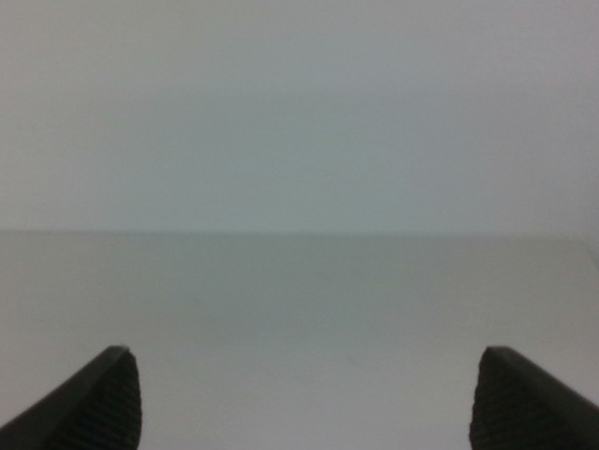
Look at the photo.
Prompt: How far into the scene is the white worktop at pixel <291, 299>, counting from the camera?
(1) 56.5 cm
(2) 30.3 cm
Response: (1)

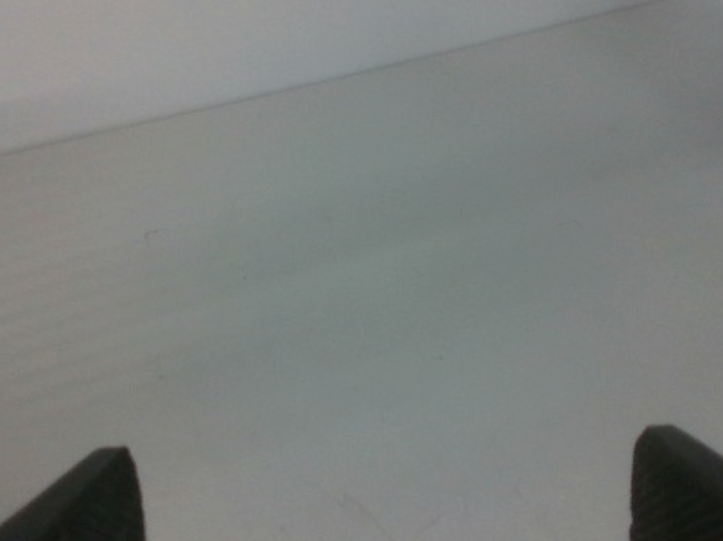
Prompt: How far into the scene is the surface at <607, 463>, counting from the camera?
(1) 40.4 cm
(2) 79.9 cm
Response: (1)

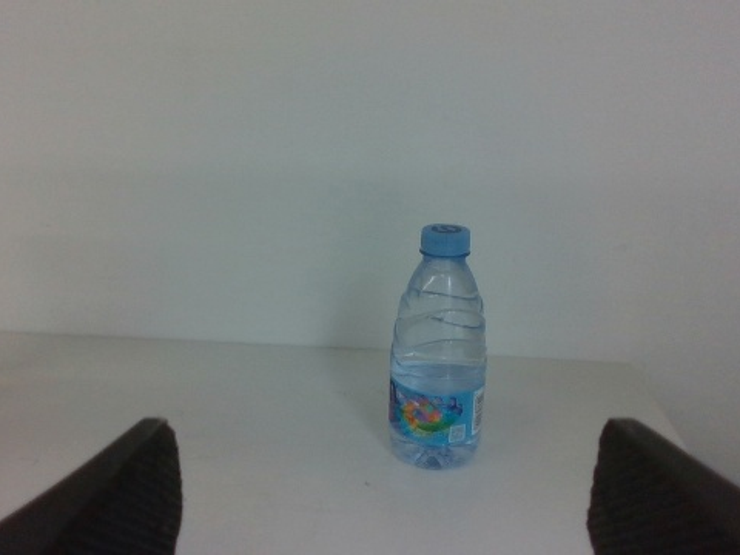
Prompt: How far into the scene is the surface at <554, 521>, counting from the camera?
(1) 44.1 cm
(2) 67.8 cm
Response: (1)

